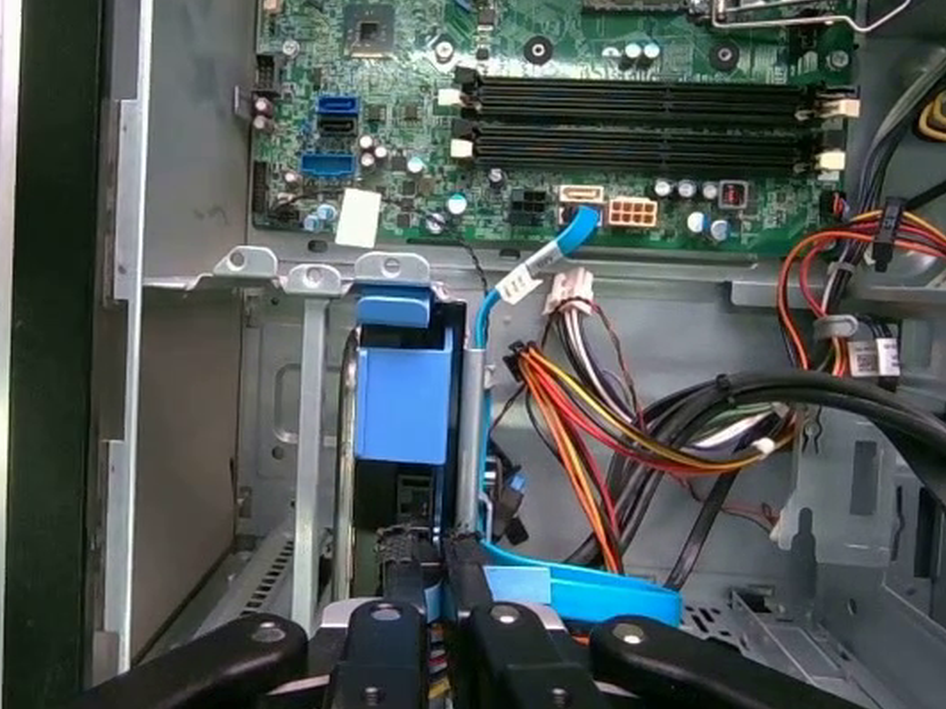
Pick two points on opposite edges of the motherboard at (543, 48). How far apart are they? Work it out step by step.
Real size ≈ 24.7 cm
Edge pixels: (259, 39), (854, 58)
Size in pixels = √((854 − 259)² + (58 − 39)²) = 595 px
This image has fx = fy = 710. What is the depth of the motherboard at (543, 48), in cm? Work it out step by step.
Depth = focal length × real size / size in pixels = 710 × 24.7 / 595 = 29.5 cm
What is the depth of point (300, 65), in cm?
30.8
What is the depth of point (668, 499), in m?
0.308
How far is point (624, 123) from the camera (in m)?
0.291
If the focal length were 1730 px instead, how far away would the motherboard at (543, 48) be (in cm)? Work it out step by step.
Depth = focal length × real size / size in pixels = 1730 × 24.7 / 595 = 71.8 cm
